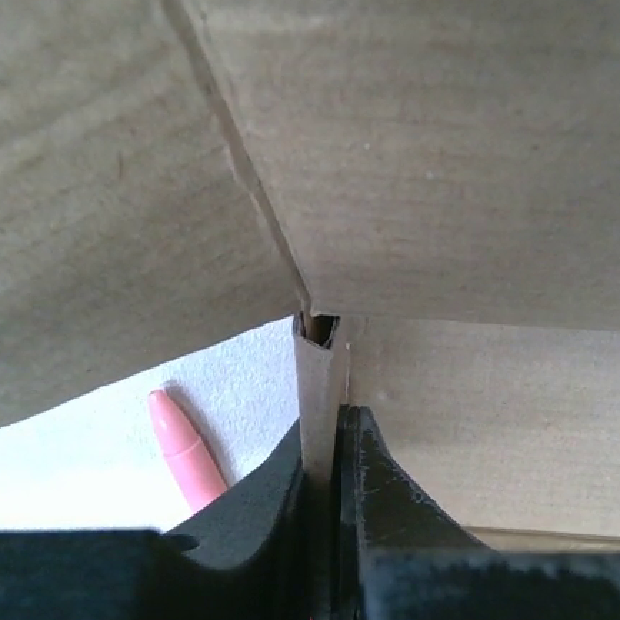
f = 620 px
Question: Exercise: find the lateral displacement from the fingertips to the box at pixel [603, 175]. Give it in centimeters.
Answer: Right 3.2 cm

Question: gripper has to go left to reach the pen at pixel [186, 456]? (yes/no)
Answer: Yes

